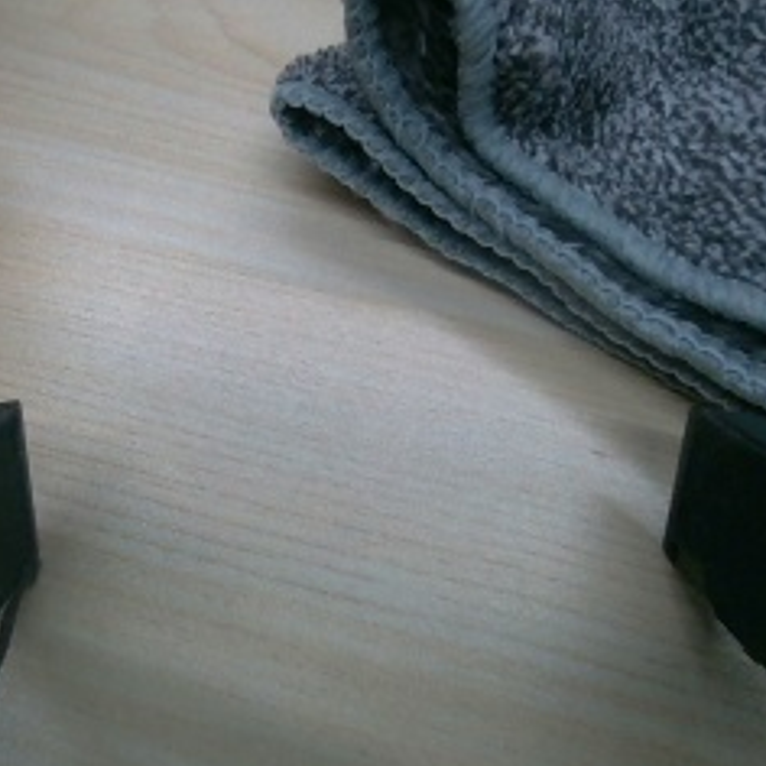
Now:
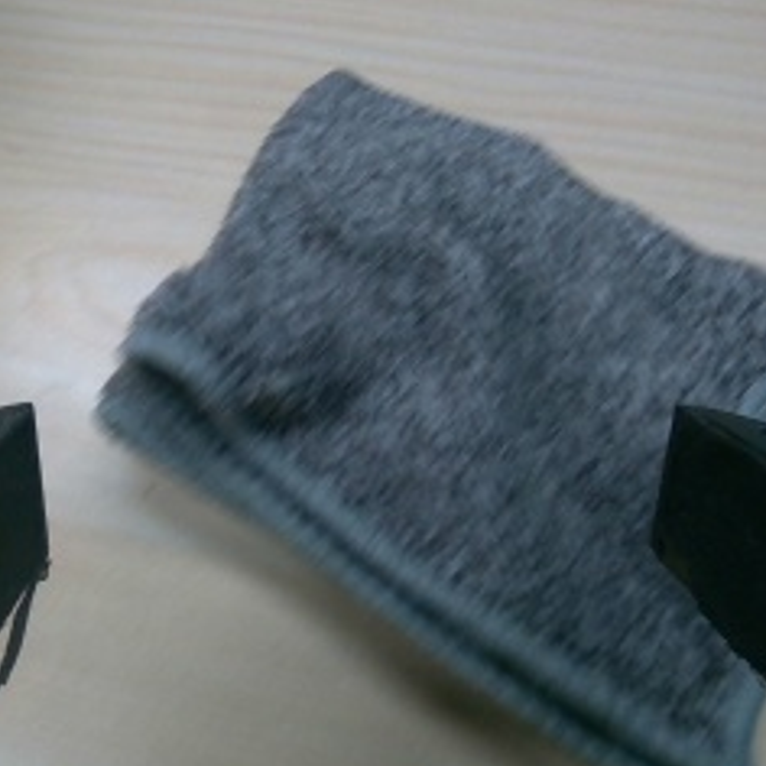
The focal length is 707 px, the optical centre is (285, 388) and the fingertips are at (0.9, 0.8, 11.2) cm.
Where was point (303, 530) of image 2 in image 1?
[562, 250]
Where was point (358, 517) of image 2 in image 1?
[635, 235]
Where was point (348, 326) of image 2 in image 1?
[609, 12]
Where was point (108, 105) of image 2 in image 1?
out of view
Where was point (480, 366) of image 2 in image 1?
out of view
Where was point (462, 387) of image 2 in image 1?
out of view
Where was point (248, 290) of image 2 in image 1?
out of view
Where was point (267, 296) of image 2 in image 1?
out of view
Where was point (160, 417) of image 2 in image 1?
[369, 93]
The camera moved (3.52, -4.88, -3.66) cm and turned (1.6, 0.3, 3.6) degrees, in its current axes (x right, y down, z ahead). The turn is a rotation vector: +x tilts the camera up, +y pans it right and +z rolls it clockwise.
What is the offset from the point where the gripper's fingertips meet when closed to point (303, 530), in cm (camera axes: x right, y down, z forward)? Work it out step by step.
In image 1: (562, 250)
Lens distortion: small
With the camera's turn undone = (562, 250) rotated by (-1.6, -0.3, -3.6) degrees = (548, 254)
Disparity in y = 254 − 530 = -276 px
Pixels from centre = 254 − 388 = -134 px
Depth = (focal length × move down − pixels from centre × move ahead) / disparity = (707 × (-4.88) − (-134) × (-3.66)) / (-276) = (-3450.16 − 490.44) / (-276) = -3940.6 / (-276) = 14.3 cm
Right of the camera = (x − centre x) × depth / focal length = (303 − 285) × 14.3 / 707 = 0.4 cm
Down from the camera = (y − centre y) × depth / focal length = (530 − 388) × 14.3 / 707 = 2.9 cm
From the fingertips = (right, down, depth) − fingertips = (0.4, 2.9, 14.3) − (0.9, 0.8, 11.2) = (-0.5, 2.1, 3.1) cm
If I closed now, would that point be between the fingertips? no
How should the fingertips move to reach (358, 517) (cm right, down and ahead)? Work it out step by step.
In image 1: (635, 235)
Lens distortion: small
With the camera's turn undone = (635, 235) rotated by (-1.6, -0.3, -3.6) degrees = (619, 235)
Disparity in y = 235 − 517 = -282 px
Pixels from centre = 235 − 388 = -153 px
Depth = (focal length × move down − pixels from centre × move ahead) / disparity = (707 × (-4.88) − (-153) × (-3.66)) / (-282) = (-3450.16 − 559.98) / (-282) = -4010.14 / (-282) = 14.2 cm
Right of the camera = (x − centre x) × depth / focal length = (358 − 285) × 14.2 / 707 = 1.5 cm
Down from the camera = (y − centre y) × depth / focal length = (517 − 388) × 14.2 / 707 = 2.6 cm
From the fingertips = (right, down, depth) − fingertips = (1.5, 2.6, 14.2) − (0.9, 0.8, 11.2) = (0.6, 1.8, 3.0) cm
If I closed now, would that point be between the fingertips? no
